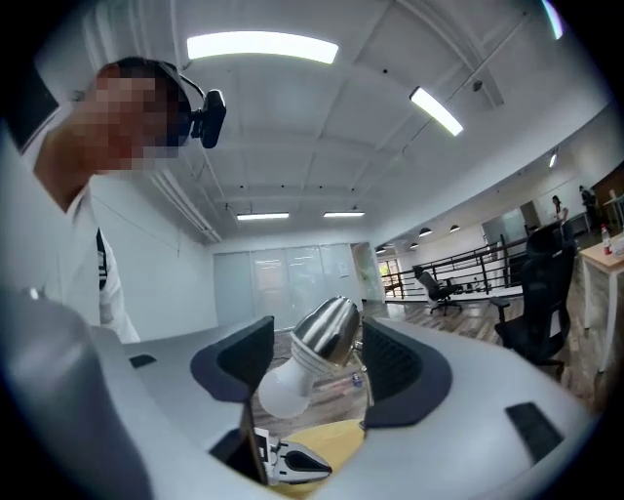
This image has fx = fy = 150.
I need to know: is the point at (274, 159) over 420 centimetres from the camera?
No
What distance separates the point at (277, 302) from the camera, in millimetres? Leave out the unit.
4015
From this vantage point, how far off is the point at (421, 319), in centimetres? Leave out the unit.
240.2
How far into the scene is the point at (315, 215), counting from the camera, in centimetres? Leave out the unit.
507.9
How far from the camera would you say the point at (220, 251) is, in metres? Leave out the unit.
3.975
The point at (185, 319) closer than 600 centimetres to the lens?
Yes
